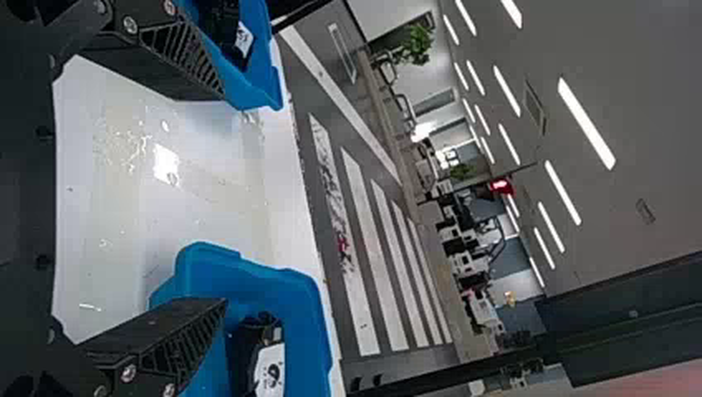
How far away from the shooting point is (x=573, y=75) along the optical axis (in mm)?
4023

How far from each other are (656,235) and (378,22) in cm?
688.1

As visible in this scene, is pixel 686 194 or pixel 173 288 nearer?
pixel 173 288

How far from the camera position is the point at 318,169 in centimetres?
318.5

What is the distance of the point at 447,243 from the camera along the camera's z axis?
9423 millimetres

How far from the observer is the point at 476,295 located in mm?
8946

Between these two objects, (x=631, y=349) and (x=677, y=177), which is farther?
(x=677, y=177)

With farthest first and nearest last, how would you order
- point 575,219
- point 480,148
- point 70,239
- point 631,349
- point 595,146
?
1. point 480,148
2. point 575,219
3. point 595,146
4. point 631,349
5. point 70,239

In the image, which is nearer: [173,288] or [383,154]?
[173,288]

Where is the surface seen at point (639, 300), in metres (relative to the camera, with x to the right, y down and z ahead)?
(1.091, 0.399, 1.373)

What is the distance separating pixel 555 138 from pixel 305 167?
13.963ft

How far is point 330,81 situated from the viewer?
492.1 cm

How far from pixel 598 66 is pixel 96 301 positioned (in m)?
4.296

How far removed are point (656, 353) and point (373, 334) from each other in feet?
6.362

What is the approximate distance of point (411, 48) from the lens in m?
8.151

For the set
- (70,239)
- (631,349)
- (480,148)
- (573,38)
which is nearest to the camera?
(70,239)

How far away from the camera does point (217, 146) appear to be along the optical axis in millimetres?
547

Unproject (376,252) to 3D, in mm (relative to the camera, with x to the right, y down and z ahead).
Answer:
(213, 591, 3837)

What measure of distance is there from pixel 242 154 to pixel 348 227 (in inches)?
108.48

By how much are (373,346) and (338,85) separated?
3.776 m

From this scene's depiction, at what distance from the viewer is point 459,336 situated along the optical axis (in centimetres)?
641.3

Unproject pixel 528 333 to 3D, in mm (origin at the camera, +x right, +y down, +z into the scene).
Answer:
(5132, 4074, 10641)

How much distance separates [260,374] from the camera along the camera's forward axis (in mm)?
387
